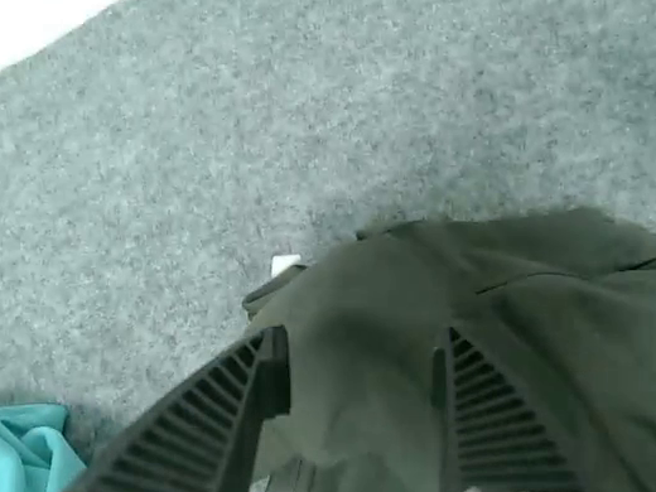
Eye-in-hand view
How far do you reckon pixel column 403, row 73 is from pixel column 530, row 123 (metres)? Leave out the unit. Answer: 0.07
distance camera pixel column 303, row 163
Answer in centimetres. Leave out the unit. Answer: 31
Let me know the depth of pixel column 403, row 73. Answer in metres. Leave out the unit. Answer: 0.31
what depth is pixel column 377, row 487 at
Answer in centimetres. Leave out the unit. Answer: 23
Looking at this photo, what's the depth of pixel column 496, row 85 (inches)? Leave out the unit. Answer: 12
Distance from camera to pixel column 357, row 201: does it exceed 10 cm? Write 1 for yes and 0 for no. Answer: 1
